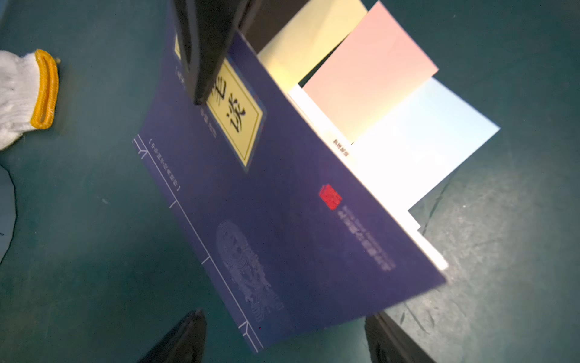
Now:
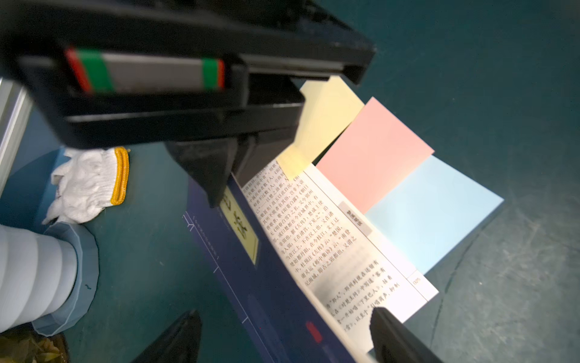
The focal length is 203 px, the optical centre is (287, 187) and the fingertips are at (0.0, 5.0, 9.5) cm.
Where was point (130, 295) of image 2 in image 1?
[62, 241]
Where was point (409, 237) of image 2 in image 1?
[399, 164]
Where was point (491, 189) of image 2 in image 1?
[488, 117]
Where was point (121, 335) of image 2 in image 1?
[49, 290]
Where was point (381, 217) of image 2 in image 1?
[370, 145]
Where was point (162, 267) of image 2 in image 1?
[106, 205]
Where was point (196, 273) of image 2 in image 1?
[145, 214]
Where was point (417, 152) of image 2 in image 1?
[420, 67]
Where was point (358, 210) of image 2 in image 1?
[346, 138]
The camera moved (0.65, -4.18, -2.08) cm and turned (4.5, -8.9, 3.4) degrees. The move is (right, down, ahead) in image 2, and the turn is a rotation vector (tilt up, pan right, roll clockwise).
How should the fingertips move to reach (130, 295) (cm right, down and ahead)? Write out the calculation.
Same point in image 1: (62, 241)
Lens distortion: small, but non-square pixels can throw off triangulation
Estimated depth ≈ 23.1 cm
Right of the camera ≈ -17.8 cm
Down from the camera ≈ 11.5 cm
Offset = (right, down, depth) − fingertips = (-17.8, 11.5, 23.1) − (0.0, 5.0, 9.5) = (-17.8, 6.5, 13.6) cm
Between the fingers? no
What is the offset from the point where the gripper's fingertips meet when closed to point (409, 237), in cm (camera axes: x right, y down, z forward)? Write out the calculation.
Same point in image 1: (399, 164)
Lens distortion: small
Corrected for the turn = (399, 164) rotated by (-4.5, 8.9, -3.4) degrees = (442, 170)
Parallax in y = 170 − 237 = -67 px
Pixels from centre = 170 − 187 = -17 px
Depth = (focal length × move down − pixels from centre × move ahead) / parallax = (203 × (-4.18) − (-17) × (-2.08)) / (-67) = (-848.54 − 35.36) / (-67) = -883.9 / (-67) = 13.2 cm
Right of the camera ≈ 8.0 cm
Down from the camera ≈ 3.0 cm
Offset = (right, down, depth) − fingertips = (8.0, 3.0, 13.2) − (0.0, 5.0, 9.5) = (8.0, -2.0, 3.7) cm
Between the fingers? no
